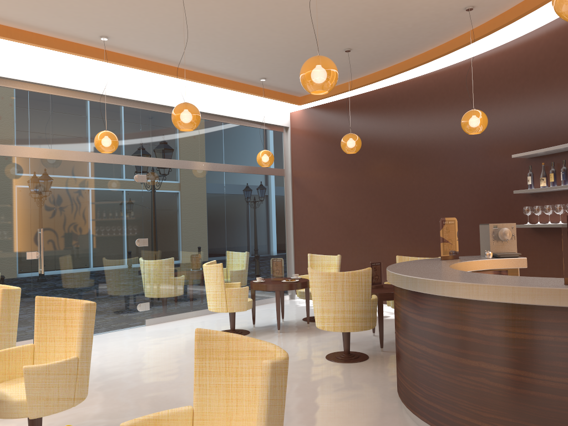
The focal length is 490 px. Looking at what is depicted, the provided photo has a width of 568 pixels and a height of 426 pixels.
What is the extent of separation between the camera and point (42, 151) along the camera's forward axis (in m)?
6.66

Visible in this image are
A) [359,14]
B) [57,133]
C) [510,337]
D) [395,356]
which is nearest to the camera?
[510,337]

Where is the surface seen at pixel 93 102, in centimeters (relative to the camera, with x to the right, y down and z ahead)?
(-279, -161, 720)

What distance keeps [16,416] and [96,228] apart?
4.39m

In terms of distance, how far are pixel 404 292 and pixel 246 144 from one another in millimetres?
6125

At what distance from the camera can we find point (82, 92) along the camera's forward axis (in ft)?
23.2

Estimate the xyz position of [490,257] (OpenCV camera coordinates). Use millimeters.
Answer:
(2019, 431, 4806)

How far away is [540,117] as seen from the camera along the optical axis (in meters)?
5.99

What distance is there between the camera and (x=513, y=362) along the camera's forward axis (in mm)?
2838

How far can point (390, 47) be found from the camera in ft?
23.2

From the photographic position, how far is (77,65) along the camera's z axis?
6964mm

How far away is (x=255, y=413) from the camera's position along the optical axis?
2.09 m

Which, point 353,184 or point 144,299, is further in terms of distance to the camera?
point 353,184

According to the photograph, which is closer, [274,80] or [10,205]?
[10,205]

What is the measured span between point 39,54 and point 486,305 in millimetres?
6332

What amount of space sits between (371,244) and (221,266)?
313cm

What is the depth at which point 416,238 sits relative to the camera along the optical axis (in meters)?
7.89

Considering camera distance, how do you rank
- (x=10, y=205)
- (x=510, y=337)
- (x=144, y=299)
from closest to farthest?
(x=510, y=337)
(x=10, y=205)
(x=144, y=299)

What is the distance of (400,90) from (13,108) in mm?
5753

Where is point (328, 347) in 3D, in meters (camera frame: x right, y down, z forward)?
(0.54, 1.63, 5.95)

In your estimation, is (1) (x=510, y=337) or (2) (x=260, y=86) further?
(2) (x=260, y=86)

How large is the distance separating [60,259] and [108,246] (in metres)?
0.71

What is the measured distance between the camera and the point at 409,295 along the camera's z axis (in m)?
3.58
